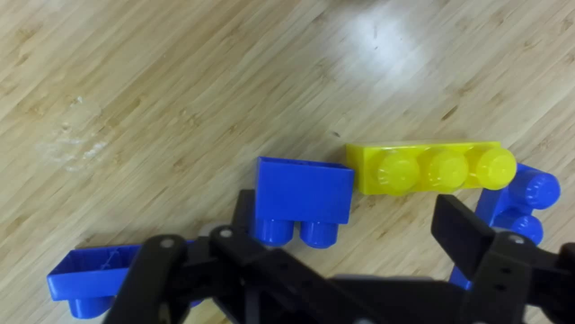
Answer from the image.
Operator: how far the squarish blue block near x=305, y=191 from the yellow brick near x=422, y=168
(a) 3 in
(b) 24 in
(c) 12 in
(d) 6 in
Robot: a
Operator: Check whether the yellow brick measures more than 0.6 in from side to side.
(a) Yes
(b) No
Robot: a
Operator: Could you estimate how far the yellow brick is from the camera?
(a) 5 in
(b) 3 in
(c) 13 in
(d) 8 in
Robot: d
